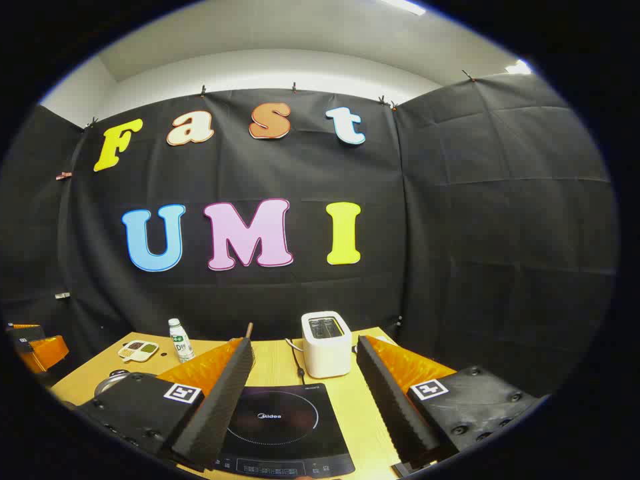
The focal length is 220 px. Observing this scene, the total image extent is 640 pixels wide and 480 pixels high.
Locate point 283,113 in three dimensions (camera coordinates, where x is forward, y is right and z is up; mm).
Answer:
(912, -170, 740)

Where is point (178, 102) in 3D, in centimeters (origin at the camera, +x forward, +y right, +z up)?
(72.1, -73.7, 86.4)

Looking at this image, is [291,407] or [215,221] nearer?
[291,407]

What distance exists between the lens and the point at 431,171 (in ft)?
3.141

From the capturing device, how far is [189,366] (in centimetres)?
8.1

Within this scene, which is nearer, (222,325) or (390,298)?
(222,325)

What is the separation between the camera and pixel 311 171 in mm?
951

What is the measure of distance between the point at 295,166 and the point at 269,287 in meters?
0.627

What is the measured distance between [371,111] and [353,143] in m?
0.381

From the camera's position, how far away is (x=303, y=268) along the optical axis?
3.060ft

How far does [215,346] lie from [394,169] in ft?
4.285

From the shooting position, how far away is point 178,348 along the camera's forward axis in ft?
1.621

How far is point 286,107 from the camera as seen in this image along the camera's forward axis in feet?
3.007

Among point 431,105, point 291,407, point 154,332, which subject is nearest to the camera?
point 291,407

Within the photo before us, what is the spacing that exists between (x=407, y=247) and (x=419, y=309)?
37.8cm

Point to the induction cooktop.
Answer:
[281,427]

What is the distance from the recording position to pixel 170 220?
752 millimetres

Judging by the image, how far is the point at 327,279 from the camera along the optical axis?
3.161ft
